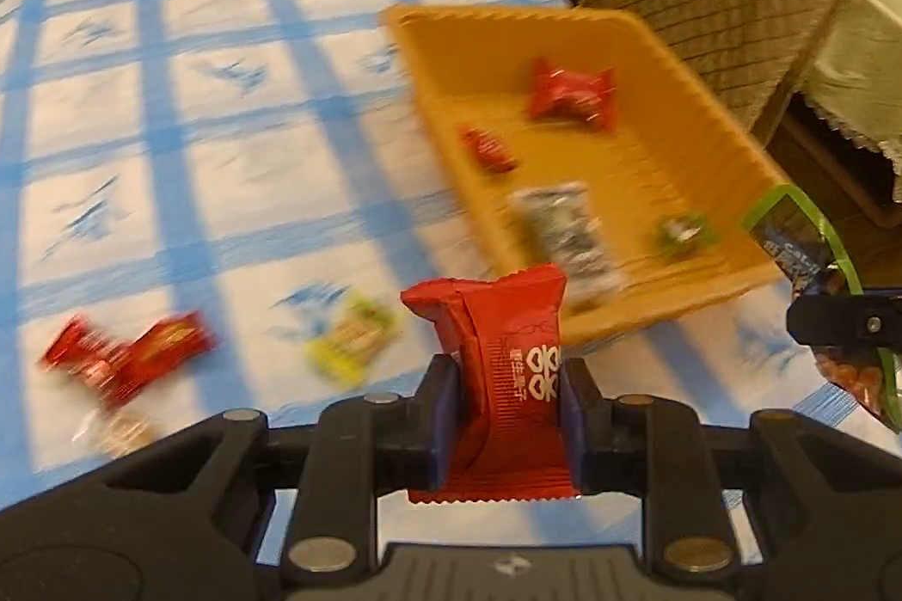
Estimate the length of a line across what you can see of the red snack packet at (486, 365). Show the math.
True size ≈ 5.5 cm
Opposite edges: (482, 281), (493, 499)
Size in the image = √((493 − 482)² + (499 − 281)²) = 218 px
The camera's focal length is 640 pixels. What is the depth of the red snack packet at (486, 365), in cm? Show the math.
Distance = focal length × true size ÷ size in the image = 640 × 5.5 ÷ 218 = 16.1 cm
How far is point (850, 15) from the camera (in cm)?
172.4
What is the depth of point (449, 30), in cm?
44.3
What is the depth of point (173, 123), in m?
0.393
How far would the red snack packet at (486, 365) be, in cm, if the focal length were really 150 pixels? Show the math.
Distance = focal length × true size ÷ size in the image = 150 × 5.5 ÷ 218 = 3.8 cm
